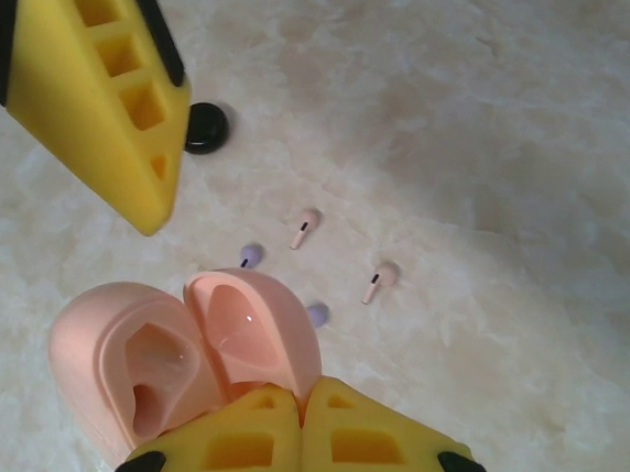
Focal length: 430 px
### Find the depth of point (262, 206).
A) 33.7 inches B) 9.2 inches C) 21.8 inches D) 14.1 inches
D)

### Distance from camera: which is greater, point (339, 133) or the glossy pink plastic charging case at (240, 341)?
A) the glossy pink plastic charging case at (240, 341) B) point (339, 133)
B)

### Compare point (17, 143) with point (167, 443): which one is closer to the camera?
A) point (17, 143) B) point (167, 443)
B)

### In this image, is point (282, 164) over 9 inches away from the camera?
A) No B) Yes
B)

